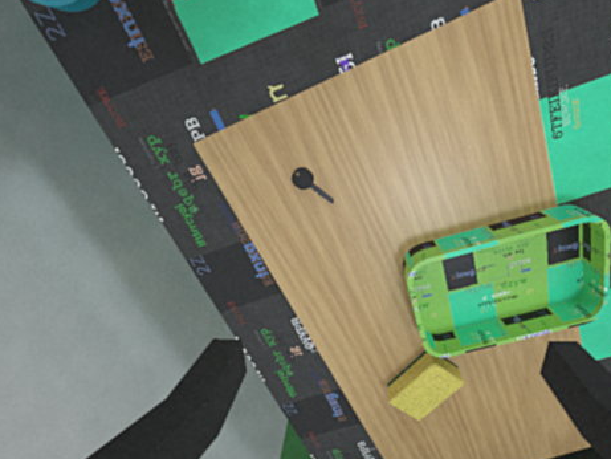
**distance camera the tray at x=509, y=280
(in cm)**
Depth: 38.6 centimetres.

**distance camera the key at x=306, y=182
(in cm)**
Depth: 38.3 centimetres.

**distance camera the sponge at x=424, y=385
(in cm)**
Depth: 41.9 centimetres.

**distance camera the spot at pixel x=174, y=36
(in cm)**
Depth: 36.1 centimetres.

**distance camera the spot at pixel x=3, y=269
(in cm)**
Depth: 42.6 centimetres.

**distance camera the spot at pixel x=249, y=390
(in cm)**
Depth: 74.7 centimetres.

